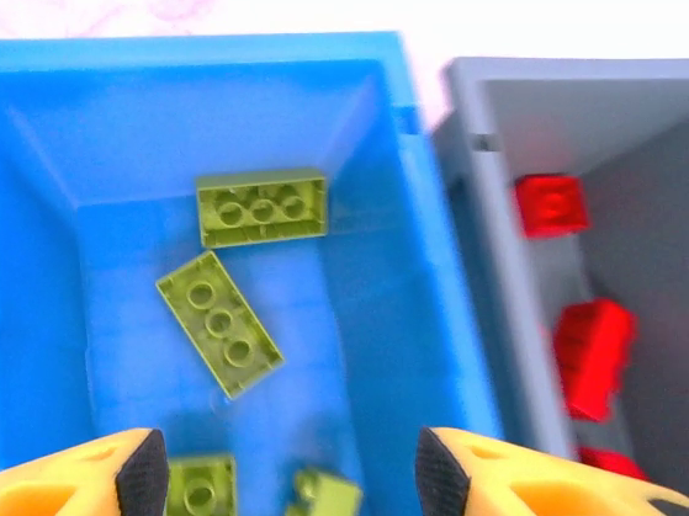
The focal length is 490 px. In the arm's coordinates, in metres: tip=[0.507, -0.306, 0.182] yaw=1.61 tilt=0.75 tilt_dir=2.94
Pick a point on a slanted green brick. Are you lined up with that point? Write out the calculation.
Slanted green brick: pixel (323, 515)
Where the gripper would land, going straight down: (221, 424)
Gap right in the picture ≈ 0.043 m
Gap up in the picture ≈ -0.038 m
Picture right, in the arm's axes = (cos(yaw), sin(yaw)) = (cos(1.61), sin(1.61)) = (-0.039, 0.999)
Picture up, in the arm's axes = (-sin(yaw), cos(yaw)) = (-0.999, -0.039)
Move = gap right × picture right + gap up × picture up = 0.043 × (-0.039, 0.999) + (-0.038) × (-0.999, -0.039) = (0.036, 0.044) m
Goal = tip + move = (0.507, -0.306) + (0.036, 0.044) = (0.543, -0.262) m
Length of the move = √(0.036² + 0.044²) = 0.057 m
Lined up (within 0.02 m)? 0.057 ≥ 0.02, so no
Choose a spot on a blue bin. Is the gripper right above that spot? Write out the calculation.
Blue bin: pixel (49, 217)
Where the gripper would land, going straight down: (221, 424)
Gap right in the picture ≈ -0.077 m
Gap up in the picture ≈ 0.085 m
Picture right, in the arm's axes = (cos(yaw), sin(yaw)) = (cos(1.61), sin(1.61)) = (-0.039, 0.999)
Picture up, in the arm's axes = (-sin(yaw), cos(yaw)) = (-0.999, -0.039)
Move = gap right × picture right + gap up × picture up = -0.077 × (-0.039, 0.999) + 0.085 × (-0.999, -0.039) = (-0.082, -0.080) m
Goal = tip + move = (0.507, -0.306) + (-0.082, -0.080) = (0.425, -0.386) m
Length of the move = √((-0.082)² + (-0.080)²) = 0.115 m
Lined up (within 0.02 m)? 0.115 ≥ 0.02, so no
